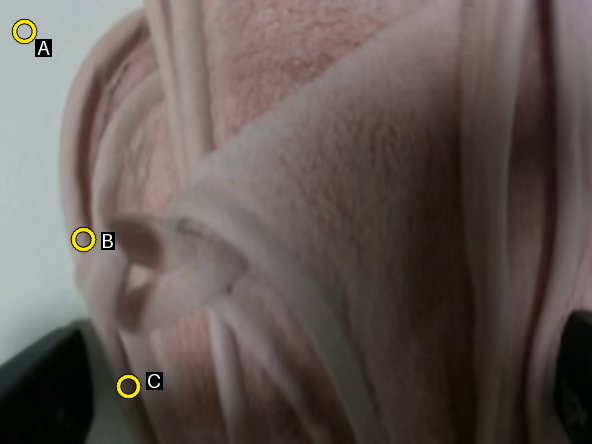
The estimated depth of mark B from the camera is 109 mm.
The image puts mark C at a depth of 107 mm.
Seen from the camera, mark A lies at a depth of 110 mm.
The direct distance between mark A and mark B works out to 42 mm.
